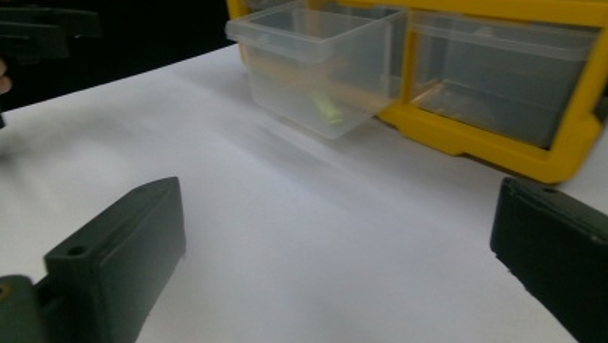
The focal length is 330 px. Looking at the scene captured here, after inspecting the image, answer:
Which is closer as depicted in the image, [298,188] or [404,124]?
[298,188]

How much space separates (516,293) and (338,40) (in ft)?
0.592

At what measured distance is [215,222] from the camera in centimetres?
23.2

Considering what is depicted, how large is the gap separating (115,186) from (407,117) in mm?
254

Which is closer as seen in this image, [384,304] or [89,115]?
[384,304]

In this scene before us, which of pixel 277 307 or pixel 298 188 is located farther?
pixel 298 188

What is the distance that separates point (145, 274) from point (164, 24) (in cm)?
74.1

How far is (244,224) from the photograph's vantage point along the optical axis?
0.750ft

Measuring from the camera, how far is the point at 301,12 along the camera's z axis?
0.313m

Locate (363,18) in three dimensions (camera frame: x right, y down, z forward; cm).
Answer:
(4.9, -12.5, 26.5)

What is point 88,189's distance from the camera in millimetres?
275

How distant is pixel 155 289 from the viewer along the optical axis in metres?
0.076

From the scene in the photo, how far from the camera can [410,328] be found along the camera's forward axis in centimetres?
16.1

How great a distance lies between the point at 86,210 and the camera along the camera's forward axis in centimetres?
25.3

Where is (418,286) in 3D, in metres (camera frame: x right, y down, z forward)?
(0.062, 0.063, 0.179)

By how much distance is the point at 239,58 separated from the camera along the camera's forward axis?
519 millimetres

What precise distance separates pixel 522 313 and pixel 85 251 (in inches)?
7.42

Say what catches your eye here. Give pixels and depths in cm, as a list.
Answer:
- drawer (319,61): 21.2 cm
